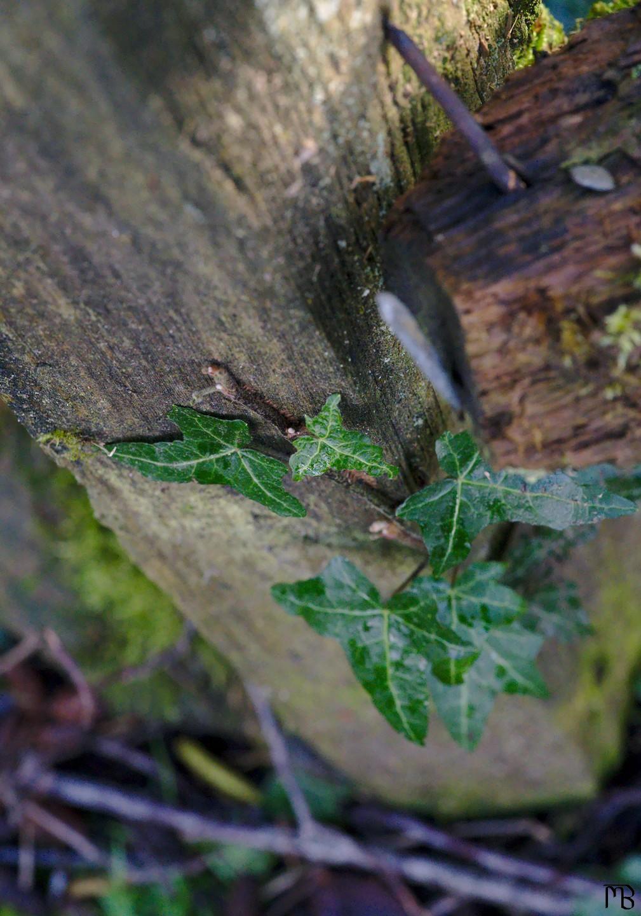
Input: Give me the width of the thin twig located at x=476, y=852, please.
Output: about 0.6 cm
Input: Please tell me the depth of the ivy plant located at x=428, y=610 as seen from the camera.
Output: about 15.9 cm
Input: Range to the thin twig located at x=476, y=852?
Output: about 28.6 cm
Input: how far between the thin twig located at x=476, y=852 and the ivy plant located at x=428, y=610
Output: about 16.4 cm
